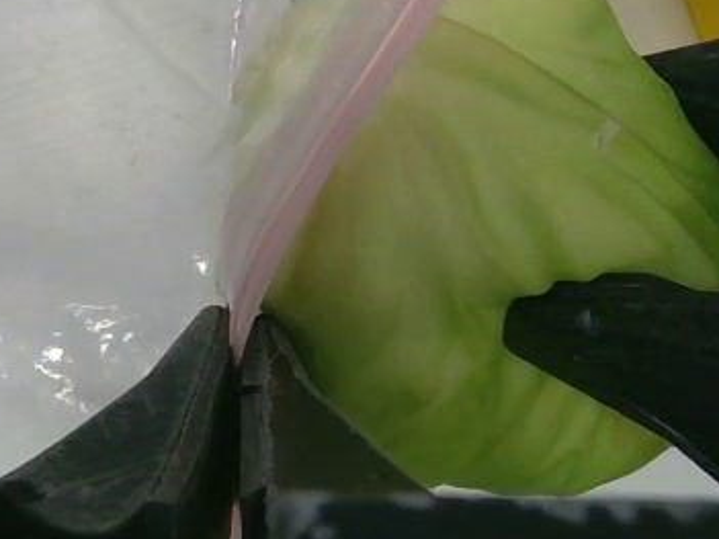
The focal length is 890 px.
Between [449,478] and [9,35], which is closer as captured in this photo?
[449,478]

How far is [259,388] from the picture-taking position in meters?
0.107

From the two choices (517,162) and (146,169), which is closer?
(517,162)

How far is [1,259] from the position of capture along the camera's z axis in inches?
12.06

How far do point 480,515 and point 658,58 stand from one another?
0.419ft

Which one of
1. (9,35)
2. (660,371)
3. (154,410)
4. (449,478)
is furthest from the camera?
(9,35)

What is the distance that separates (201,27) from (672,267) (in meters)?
0.230

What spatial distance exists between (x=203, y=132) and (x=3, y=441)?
0.134 meters

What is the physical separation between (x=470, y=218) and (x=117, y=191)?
0.216 meters

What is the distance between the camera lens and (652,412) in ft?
0.409

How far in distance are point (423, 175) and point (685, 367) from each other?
0.137 ft

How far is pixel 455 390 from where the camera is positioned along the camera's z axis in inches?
5.16

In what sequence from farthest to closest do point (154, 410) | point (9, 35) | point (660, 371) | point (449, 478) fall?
point (9, 35)
point (449, 478)
point (660, 371)
point (154, 410)

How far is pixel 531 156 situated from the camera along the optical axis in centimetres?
12.6

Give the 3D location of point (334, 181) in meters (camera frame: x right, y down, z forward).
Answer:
(-0.004, -0.013, 0.127)

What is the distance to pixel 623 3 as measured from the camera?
0.359 m

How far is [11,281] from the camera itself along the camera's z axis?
1.011 feet

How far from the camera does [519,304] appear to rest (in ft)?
0.424

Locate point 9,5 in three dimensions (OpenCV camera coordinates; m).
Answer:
(-0.123, -0.093, 0.296)

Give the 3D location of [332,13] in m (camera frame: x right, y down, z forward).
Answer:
(-0.004, -0.042, 0.142)

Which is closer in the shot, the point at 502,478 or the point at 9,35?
the point at 502,478

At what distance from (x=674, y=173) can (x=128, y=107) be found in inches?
8.86

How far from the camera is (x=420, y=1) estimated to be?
12.8 centimetres
